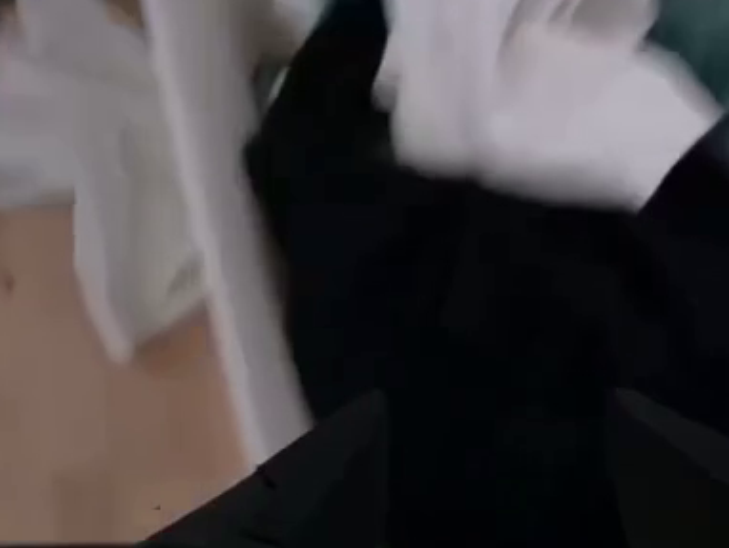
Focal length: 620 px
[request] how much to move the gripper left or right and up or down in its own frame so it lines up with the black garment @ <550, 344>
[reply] right: 2.2 cm; down: 2.2 cm
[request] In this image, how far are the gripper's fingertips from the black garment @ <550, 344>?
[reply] 8.4 cm
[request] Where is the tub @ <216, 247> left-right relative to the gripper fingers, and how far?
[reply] left: 7.9 cm
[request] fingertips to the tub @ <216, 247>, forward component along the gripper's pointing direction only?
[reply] 8.3 cm
